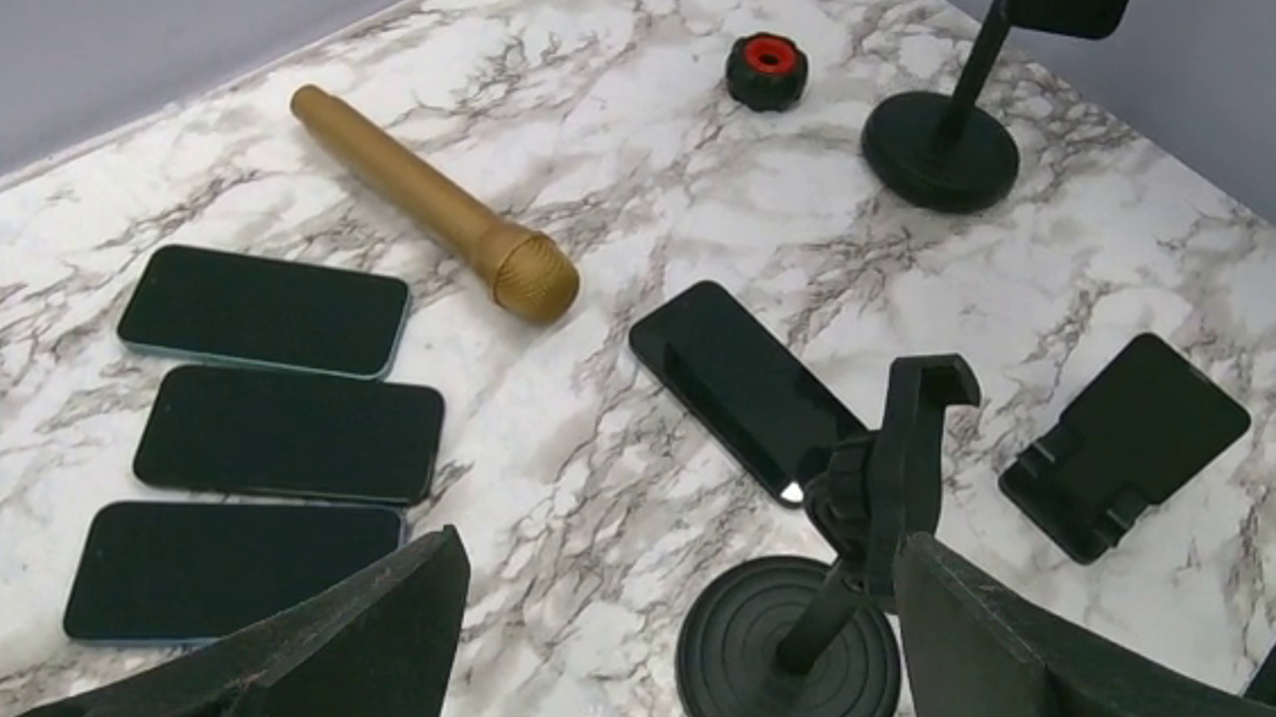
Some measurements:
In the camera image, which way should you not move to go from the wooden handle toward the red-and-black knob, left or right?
left
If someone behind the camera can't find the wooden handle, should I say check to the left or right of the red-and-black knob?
left
